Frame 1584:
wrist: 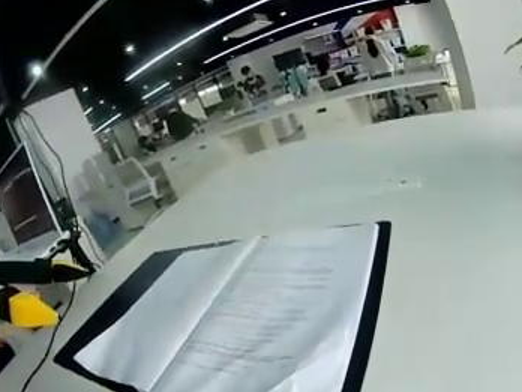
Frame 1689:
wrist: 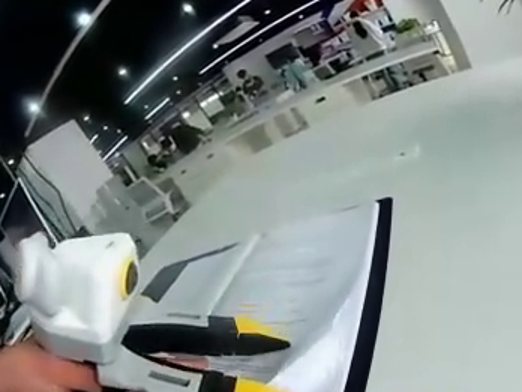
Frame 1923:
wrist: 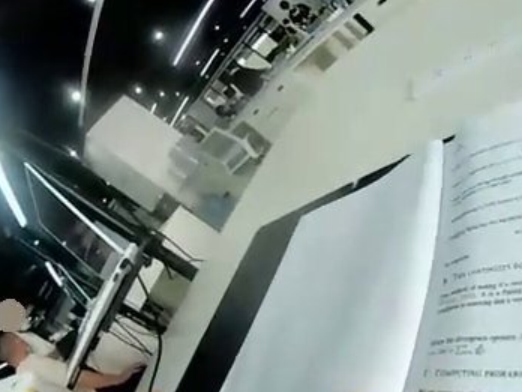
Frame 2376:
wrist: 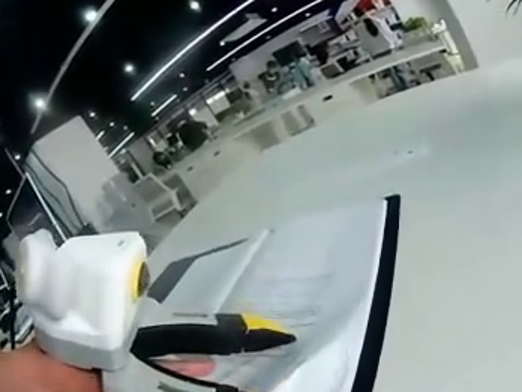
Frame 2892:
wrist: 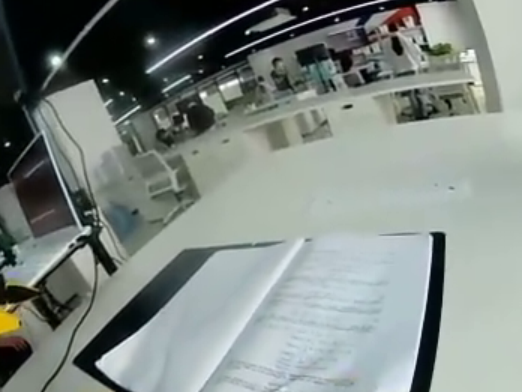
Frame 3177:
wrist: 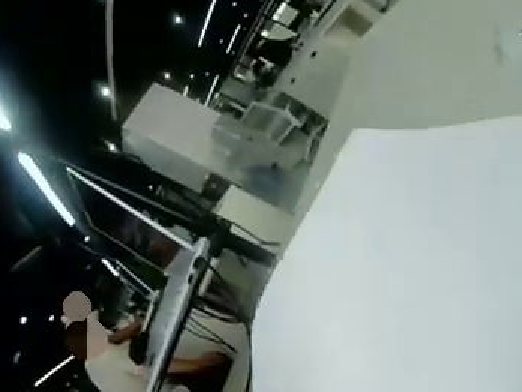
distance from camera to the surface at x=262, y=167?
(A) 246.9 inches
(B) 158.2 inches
(B)
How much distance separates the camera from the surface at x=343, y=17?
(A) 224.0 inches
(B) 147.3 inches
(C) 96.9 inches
(C)
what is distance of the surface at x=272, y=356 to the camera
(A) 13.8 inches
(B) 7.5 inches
(A)
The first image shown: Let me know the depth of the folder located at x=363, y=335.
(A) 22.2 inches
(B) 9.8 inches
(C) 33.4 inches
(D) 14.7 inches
(B)
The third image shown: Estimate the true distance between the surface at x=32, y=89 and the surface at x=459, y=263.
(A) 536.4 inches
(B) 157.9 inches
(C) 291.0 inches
(B)
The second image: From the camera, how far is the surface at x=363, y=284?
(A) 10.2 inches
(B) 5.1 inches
(A)
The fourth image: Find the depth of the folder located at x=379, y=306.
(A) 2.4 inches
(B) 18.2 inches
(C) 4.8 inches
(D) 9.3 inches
(D)
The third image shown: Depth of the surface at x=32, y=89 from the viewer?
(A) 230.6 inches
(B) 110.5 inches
(B)
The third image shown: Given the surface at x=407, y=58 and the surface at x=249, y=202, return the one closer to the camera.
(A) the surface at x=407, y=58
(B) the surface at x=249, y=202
(A)
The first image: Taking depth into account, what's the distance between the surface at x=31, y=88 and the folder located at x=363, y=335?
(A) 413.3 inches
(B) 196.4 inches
(B)
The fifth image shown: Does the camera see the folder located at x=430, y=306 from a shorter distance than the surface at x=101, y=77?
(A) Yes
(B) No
(A)
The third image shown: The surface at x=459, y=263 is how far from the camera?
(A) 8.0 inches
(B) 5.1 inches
(B)
